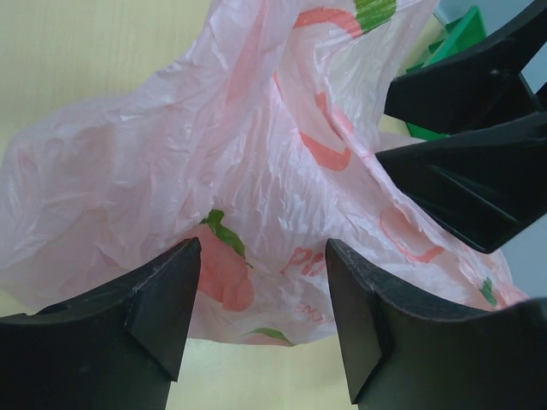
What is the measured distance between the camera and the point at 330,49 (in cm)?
13.6

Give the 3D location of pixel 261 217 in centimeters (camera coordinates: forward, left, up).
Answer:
(13.7, 0.6, -0.3)

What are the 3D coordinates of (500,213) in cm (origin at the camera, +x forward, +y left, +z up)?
(15.3, -10.3, -0.1)

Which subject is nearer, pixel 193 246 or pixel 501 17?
pixel 193 246

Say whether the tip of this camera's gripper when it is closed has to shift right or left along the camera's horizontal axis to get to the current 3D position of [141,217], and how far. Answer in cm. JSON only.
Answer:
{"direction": "left", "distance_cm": 4.6}

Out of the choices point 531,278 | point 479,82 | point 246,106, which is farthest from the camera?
point 531,278

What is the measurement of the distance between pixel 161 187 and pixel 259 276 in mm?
61

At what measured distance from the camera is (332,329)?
0.181 meters

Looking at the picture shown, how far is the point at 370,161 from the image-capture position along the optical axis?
146 mm

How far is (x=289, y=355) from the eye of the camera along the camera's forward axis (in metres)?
0.341

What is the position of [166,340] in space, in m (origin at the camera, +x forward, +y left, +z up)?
(0.107, 0.035, -0.042)

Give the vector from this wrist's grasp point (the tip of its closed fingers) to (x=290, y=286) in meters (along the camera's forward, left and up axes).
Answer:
(0.009, -0.013, -0.020)

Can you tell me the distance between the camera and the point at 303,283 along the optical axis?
0.157 m

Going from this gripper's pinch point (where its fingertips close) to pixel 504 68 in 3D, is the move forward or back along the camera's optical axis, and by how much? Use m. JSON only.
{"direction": "forward", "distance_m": 0.040}

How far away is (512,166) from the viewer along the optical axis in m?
0.137

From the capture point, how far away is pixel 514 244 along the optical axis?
706 mm

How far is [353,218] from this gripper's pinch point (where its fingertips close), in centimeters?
4.3

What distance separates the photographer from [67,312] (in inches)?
2.82

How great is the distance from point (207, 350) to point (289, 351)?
9.8cm

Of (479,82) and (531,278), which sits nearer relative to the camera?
(479,82)

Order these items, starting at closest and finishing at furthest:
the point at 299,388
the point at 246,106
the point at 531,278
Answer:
the point at 246,106 < the point at 299,388 < the point at 531,278

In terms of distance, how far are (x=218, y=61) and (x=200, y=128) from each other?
0.94 inches

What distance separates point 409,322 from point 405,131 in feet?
1.767

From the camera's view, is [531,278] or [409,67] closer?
[409,67]

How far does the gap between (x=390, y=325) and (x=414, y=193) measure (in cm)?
10.5

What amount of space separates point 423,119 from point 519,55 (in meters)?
0.058

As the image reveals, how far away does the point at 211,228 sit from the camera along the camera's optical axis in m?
0.142
